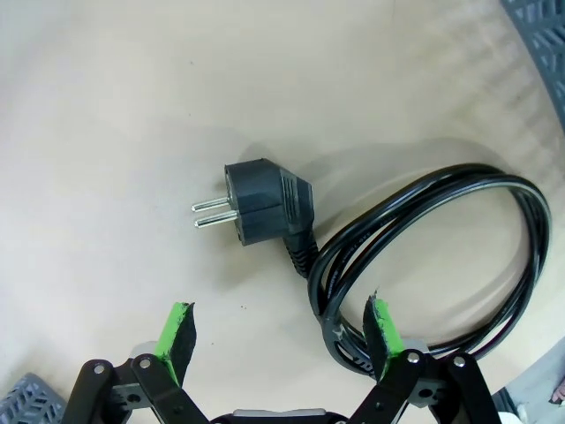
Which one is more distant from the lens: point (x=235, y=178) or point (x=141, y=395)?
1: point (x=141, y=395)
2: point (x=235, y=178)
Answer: 2
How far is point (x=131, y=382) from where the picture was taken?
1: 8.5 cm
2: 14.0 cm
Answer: 1
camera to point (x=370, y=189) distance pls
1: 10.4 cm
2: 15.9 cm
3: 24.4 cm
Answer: 2
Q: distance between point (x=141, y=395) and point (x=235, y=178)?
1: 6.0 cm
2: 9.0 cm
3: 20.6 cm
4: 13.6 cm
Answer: 2
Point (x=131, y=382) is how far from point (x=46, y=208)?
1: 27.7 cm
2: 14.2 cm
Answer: 2
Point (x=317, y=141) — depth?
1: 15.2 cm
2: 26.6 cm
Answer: 1
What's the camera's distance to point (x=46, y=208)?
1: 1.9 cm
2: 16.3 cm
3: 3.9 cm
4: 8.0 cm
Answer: 2
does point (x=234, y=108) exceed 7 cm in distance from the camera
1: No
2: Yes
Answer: 2
